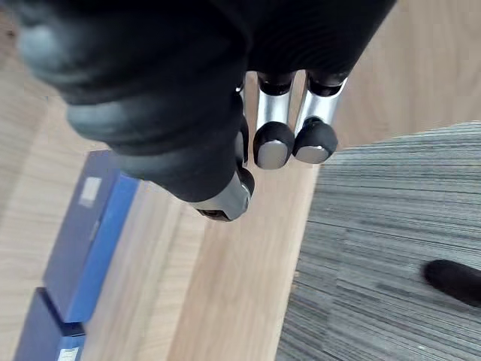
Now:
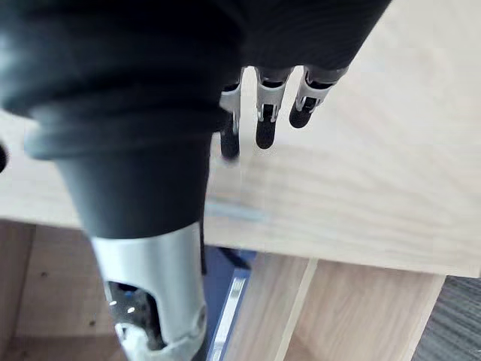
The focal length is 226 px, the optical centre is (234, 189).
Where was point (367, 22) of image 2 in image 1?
on the gripper
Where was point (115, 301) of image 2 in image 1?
moved
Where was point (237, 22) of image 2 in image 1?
on the gripper
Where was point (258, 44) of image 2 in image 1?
on the gripper
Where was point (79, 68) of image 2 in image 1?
on the gripper
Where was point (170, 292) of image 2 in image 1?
moved
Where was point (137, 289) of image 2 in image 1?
moved
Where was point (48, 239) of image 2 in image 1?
out of view
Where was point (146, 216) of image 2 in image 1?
on the gripper
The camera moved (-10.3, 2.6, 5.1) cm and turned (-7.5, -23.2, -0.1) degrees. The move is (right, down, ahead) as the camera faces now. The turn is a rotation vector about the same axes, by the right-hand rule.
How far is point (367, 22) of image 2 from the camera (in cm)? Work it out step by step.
Same point in image 1: it moves with the camera, so can't triangulate
Depth ≈ 6.5 cm
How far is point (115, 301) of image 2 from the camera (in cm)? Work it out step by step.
Same point in image 1: it moved, so can't triangulate
Depth ≈ 5.2 cm
